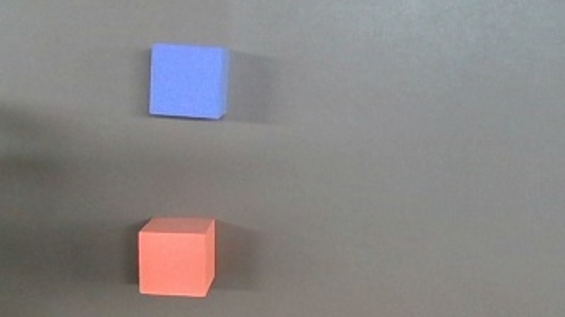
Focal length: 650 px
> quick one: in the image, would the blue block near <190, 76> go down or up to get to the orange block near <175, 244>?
Down.
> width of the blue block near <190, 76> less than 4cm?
No.
